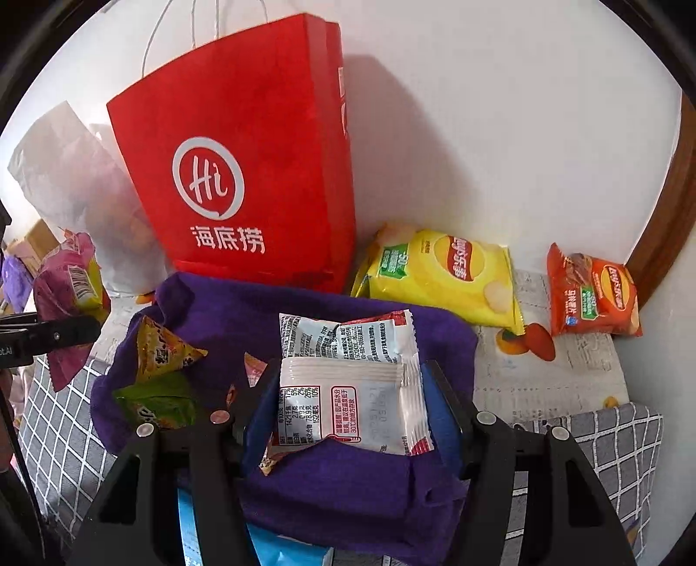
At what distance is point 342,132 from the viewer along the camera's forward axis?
0.205 meters

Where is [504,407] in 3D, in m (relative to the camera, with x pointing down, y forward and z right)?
(0.102, 0.201, 0.137)

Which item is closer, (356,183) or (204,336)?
(204,336)

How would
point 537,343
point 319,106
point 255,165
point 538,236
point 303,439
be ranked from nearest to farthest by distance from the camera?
1. point 303,439
2. point 319,106
3. point 255,165
4. point 537,343
5. point 538,236

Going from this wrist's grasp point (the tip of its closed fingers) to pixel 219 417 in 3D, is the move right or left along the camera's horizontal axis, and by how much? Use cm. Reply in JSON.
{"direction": "left", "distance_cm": 4.4}

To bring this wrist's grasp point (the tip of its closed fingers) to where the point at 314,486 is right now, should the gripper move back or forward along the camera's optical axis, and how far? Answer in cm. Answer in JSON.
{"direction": "forward", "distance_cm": 3.4}

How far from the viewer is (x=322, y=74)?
0.423 feet

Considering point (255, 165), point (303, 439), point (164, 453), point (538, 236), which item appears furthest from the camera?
point (538, 236)

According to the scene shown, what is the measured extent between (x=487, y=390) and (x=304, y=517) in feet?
0.627

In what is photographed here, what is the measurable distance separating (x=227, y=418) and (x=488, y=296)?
10.14 inches

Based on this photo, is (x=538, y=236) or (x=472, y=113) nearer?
(x=472, y=113)

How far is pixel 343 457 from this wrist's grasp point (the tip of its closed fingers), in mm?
100

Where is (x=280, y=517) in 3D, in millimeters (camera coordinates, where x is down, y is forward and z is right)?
(163, 142, -54)

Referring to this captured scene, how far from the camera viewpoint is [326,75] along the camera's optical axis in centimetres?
13.8

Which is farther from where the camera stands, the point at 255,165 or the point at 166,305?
the point at 166,305

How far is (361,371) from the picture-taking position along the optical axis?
109mm

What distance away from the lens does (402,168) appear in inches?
10.54

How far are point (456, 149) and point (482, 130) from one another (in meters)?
0.037

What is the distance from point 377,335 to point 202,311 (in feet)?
0.832

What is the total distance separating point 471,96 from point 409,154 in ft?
0.314

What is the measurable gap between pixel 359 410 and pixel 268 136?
174 millimetres

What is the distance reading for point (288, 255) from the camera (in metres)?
0.237

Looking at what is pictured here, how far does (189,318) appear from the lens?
0.279 meters

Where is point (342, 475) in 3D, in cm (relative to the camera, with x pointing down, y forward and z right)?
(13.4, 16.9, -0.9)

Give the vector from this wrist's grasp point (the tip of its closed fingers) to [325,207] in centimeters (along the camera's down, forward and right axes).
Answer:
(-10.2, 6.2, -2.2)

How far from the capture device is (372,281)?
26.2 centimetres

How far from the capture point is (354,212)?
306 mm
